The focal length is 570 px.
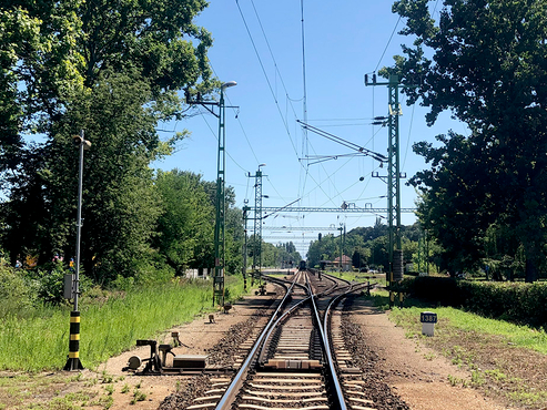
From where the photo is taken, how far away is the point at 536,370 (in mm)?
11027

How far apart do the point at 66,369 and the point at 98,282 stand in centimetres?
1647

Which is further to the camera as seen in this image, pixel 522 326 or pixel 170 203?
pixel 170 203

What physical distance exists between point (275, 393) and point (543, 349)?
26.6ft

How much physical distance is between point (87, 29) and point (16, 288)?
1600 centimetres

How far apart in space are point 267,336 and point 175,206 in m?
29.4

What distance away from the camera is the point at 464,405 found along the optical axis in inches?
330

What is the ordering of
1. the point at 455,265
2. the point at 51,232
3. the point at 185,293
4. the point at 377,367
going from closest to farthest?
the point at 377,367
the point at 51,232
the point at 185,293
the point at 455,265

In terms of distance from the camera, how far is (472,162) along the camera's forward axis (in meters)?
31.0

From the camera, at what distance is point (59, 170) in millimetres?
25078

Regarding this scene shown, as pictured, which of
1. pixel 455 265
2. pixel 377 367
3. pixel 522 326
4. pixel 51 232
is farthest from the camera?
pixel 455 265

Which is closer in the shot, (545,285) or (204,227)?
(545,285)

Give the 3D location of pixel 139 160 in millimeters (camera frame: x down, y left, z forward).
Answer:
(-2092, 6242, 27010)

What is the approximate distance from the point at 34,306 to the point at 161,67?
53.0ft

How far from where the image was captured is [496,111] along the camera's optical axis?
29.8m

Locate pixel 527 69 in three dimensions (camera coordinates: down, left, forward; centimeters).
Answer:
(-686, -1282, 2858)

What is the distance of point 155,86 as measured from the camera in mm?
33218

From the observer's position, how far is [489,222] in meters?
32.9

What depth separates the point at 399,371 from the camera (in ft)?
35.8

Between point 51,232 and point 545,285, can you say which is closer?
point 545,285

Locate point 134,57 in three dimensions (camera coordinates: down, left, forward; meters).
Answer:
(-8.06, 7.53, 31.54)

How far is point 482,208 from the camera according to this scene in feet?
107

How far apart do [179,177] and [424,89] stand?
25.7m
